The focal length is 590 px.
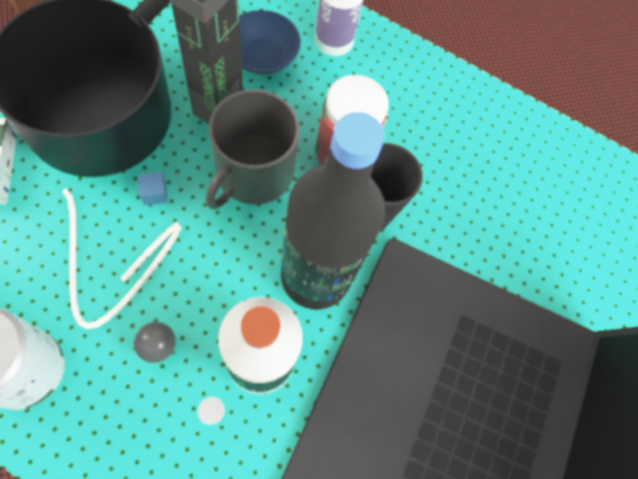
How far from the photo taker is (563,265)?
0.659 m

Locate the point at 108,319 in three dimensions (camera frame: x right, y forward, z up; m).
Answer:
(-0.210, 0.595, -0.080)

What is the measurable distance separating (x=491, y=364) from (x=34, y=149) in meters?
0.519

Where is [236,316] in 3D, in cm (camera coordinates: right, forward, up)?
(-6.6, 47.9, -6.1)

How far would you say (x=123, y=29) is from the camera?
647mm

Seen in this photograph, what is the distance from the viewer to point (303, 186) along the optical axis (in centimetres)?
43.3

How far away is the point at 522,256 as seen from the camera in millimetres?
659

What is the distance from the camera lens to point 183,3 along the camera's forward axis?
0.495 metres

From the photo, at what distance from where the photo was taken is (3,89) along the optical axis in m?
0.605

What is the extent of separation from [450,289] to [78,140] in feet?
1.323

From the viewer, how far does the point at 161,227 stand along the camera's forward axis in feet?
2.073

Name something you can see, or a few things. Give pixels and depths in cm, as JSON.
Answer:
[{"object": "mug", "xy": [252, 141], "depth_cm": 67.2}, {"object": "bottle", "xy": [340, 0], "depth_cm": 63.7}]

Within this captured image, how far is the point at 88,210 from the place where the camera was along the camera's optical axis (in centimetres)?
63.1
